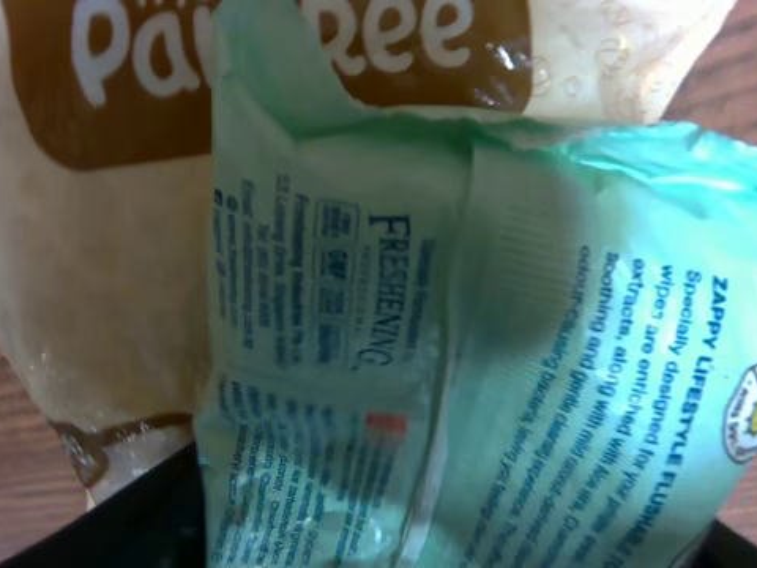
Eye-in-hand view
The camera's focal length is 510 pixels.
Input: I'm trying to aim at the green packet at pixel (527, 305) — tell me the sideways and up/down shift.
Output: 1.6cm right and 4.2cm up.
